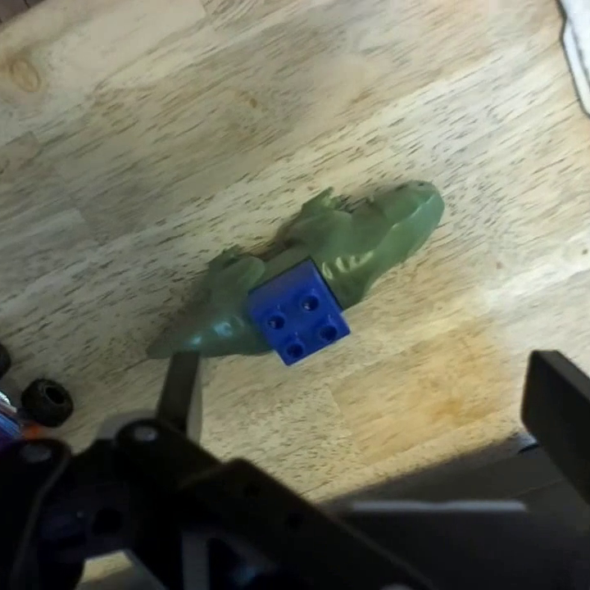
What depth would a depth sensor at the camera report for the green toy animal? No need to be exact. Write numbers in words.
Twenty-six centimetres.
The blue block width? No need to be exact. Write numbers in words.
Three centimetres.
